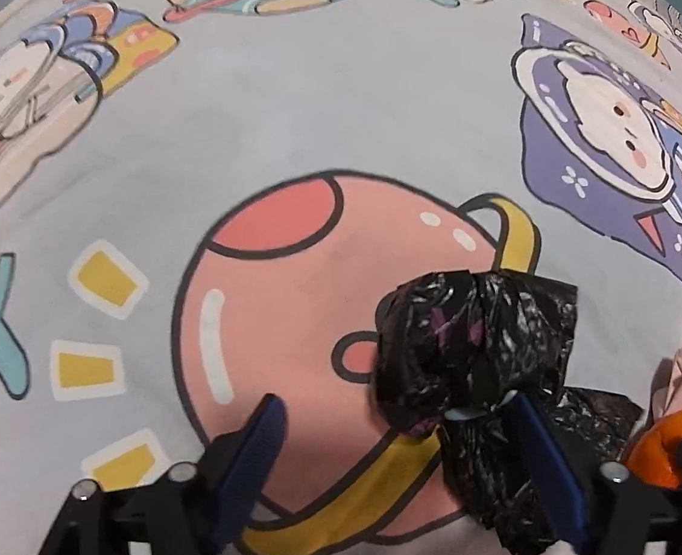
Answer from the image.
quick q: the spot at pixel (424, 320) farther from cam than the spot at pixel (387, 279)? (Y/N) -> N
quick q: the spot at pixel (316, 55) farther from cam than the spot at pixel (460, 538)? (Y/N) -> Y
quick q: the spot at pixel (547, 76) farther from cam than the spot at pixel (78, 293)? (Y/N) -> Y
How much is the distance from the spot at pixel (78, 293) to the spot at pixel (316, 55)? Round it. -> 18 centimetres
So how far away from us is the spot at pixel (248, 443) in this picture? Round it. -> 9 centimetres
